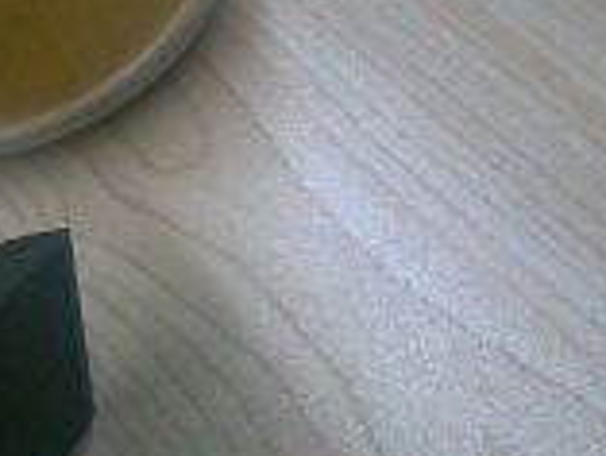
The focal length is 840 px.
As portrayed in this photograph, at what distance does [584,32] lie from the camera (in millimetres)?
99

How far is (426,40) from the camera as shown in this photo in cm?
10.2

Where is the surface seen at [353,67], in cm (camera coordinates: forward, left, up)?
(10.1, -0.6, 1.9)

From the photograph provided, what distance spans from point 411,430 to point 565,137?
1.48 inches

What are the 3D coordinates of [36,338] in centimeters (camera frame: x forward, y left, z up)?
(6.8, 2.0, -0.8)

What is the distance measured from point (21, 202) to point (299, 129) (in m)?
0.032

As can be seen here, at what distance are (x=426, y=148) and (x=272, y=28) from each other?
2.6cm

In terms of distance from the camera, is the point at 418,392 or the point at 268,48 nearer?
the point at 418,392

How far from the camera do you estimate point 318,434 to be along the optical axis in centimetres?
8.3

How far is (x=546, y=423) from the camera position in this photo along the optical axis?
8.0cm

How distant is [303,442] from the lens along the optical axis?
8.3cm

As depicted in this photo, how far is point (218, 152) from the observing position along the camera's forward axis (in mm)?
99

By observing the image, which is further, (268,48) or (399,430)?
(268,48)

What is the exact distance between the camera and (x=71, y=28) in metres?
0.086

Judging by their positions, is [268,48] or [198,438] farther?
[268,48]

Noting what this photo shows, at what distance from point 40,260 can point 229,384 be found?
0.026 m

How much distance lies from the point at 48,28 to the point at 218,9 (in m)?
0.028

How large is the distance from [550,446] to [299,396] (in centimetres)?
2.5

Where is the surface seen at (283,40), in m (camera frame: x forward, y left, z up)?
(0.104, 0.002, 0.023)

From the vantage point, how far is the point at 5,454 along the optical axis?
0.064 m

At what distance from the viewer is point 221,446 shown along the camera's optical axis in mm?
84
